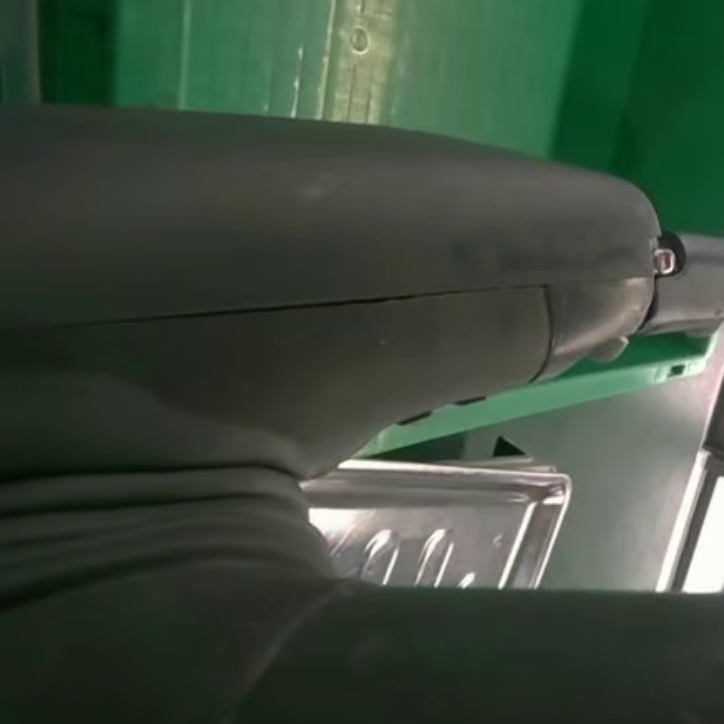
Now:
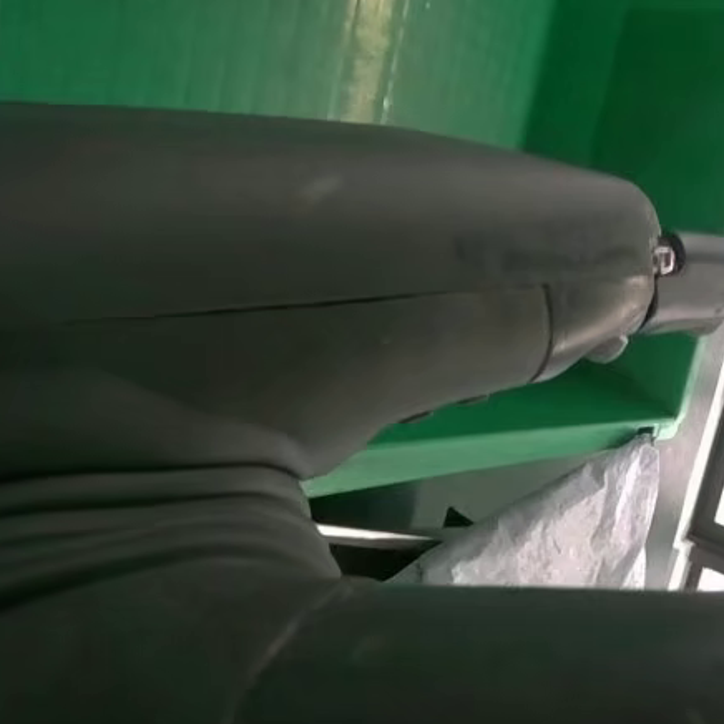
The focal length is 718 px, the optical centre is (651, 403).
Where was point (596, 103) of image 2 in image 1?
[630, 45]
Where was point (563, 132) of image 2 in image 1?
[599, 77]
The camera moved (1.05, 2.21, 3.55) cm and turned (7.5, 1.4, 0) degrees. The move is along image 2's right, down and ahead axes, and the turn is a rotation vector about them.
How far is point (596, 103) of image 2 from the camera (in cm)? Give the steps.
Match in image 1: (630, 45)
Lens distortion: small
With the camera's turn undone = (630, 45) rotated by (-7.5, -1.4, 0) degrees = (614, 155)
Parallax in y = 155 - 103 = 52 px
Pixels from centre = 155 - 403 = -248 px
Depth = (focal length * move down - pixels from centre * move ahead) / parallax = (718 * 2.21 - (-248) * 3.55) / 52 = (1586.78 - (-880.4)) / 52 = 2467.18 / 52 = 47.4 cm
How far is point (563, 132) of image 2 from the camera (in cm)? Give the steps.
Match in image 1: (599, 77)
Lens distortion: small
With the camera's turn undone = (599, 77) rotated by (-7.5, -1.4, 0) degrees = (584, 184)
Parallax in y = 184 - 132 = 52 px
Pixels from centre = 184 - 403 = -219 px
Depth = (focal length * move down - pixels from centre * move ahead) / parallax = (718 * 2.21 - (-219) * 3.55) / 52 = (1586.78 - (-777.45)) / 52 = 2364.23 / 52 = 45.5 cm
